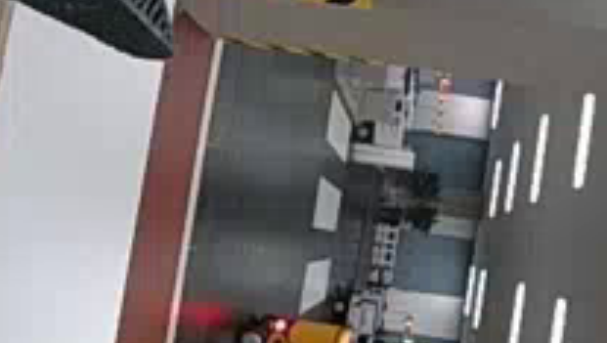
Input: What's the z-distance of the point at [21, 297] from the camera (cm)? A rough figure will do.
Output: Its depth is about 47 cm.
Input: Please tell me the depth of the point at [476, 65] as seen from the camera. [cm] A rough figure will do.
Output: Looks like 275 cm.
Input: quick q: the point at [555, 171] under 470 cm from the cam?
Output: no
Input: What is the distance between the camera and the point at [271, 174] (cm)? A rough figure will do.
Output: Somewhere near 483 cm.
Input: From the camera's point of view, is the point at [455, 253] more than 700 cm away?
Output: yes
